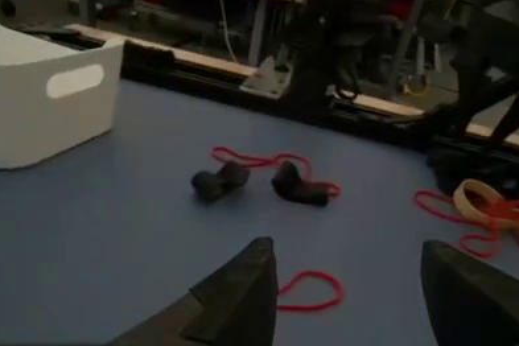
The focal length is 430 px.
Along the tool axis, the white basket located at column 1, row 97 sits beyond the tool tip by 7 in.
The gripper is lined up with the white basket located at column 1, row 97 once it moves 8 in to the left and 1 in up.
